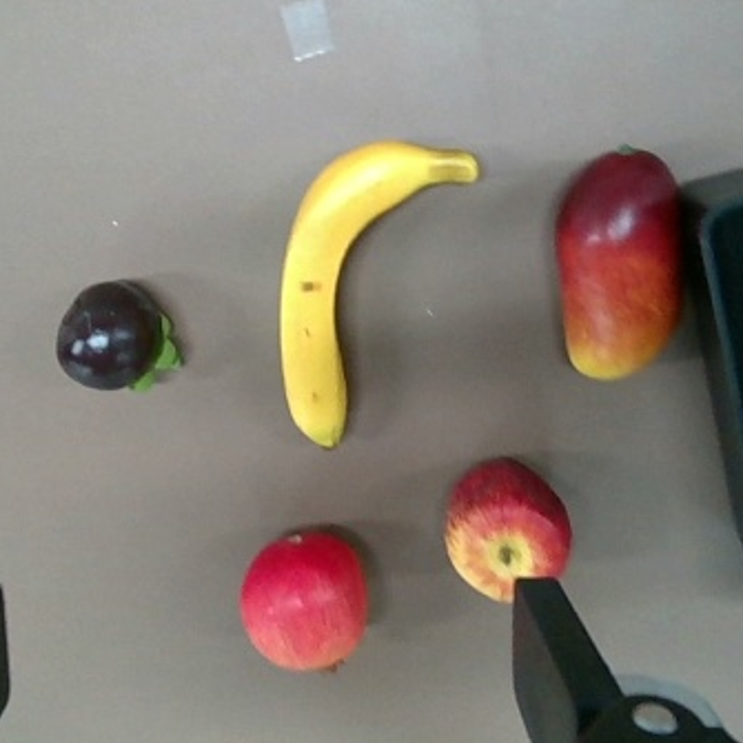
(1) What horizontal-and-vertical displacement aligns the gripper with the banana? Roughly is fine.
Solution: right 34 mm, up 85 mm
(2) What is the depth gap between the gripper fingertips and the banana, along the approach direction only? Roughly is fine.
Solution: 301 mm
(3) How far is the apple @ (506, 522) in front of your fingers, counting only the gripper's forward direction? Roughly is fine.
Solution: 287 mm
(4) how far sideways is the apple @ (506, 522) from the tool tip
Roughly is fine.
Solution: right 110 mm
